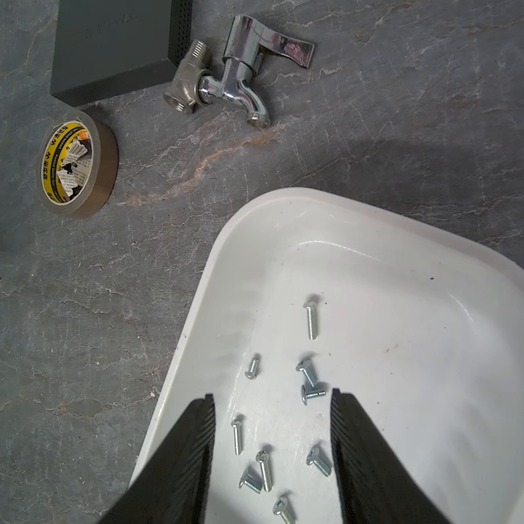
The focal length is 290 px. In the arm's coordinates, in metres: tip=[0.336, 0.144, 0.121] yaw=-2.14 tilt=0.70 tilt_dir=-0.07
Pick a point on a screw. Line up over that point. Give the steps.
Screw: at (262, 457)
Going straight down, the gripper lands at: (335, 358)
Offset right in the image ≈ -0.053 m
Offset up in the image ≈ -0.067 m
Image right, in the arm's axes = (cos(yaw), sin(yaw)) = (cos(-2.14), sin(-2.14)) = (-0.539, -0.842)
Image up, in the arm's axes = (-sin(yaw), cos(yaw)) = (0.842, -0.539)
Move = offset right * image right + offset up * image up = -0.053 * (-0.539, -0.842) + (-0.067) * (0.842, -0.539) = (-0.028, 0.081) m
New position = tip + move = (0.336, 0.144) + (-0.028, 0.081) = (0.308, 0.225) m
Length of the move = sqrt((-0.028)^2 + 0.081^2) = 0.086 m
Lined up before the move (within 0.02 m)? 0.086 >= 0.02, so no
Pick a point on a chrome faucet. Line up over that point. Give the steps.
Chrome faucet: at (195, 88)
Going straight down, the gripper lands at: (335, 358)
Offset right in the image ≈ -0.103 m
Offset up in the image ≈ 0.191 m
Image right, in the arm's axes = (cos(yaw), sin(yaw)) = (cos(-2.14), sin(-2.14)) = (-0.539, -0.842)
Image up, in the arm's axes = (-sin(yaw), cos(yaw)) = (0.842, -0.539)
Move = offset right * image right + offset up * image up = -0.103 * (-0.539, -0.842) + 0.191 * (0.842, -0.539) = (0.216, -0.016) m
New position = tip + move = (0.336, 0.144) + (0.216, -0.016) = (0.552, 0.128) m
Length of the move = sqrt(0.216^2 + (-0.016)^2) = 0.217 m
Lined up before the move (within 0.02 m)? 0.217 >= 0.02, so no
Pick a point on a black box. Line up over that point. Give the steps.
Black box: at (119, 40)
Going straight down, the gripper lands at: (335, 358)
Offset right in the image ≈ -0.192 m
Offset up in the image ≈ 0.259 m
Image right, in the arm's axes = (cos(yaw), sin(yaw)) = (cos(-2.14), sin(-2.14)) = (-0.539, -0.842)
Image up, in the arm's axes = (-sin(yaw), cos(yaw)) = (0.842, -0.539)
Move = offset right * image right + offset up * image up = -0.192 * (-0.539, -0.842) + 0.259 * (0.842, -0.539) = (0.322, 0.022) m
New position = tip + move = (0.336, 0.144) + (0.322, 0.022) = (0.658, 0.166) m
Length of the move = sqrt(0.322^2 + 0.022^2) = 0.323 m
Lined up before the move (within 0.02 m)? 0.323 >= 0.02, so no
